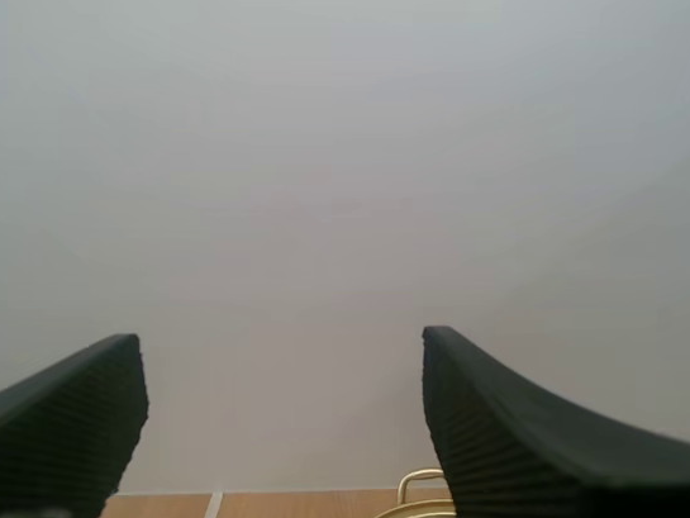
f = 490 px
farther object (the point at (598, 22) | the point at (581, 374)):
the point at (581, 374)
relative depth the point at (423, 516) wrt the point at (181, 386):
-0.124 m
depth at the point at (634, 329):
0.492 m
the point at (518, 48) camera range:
0.438 m
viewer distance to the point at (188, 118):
0.454 m
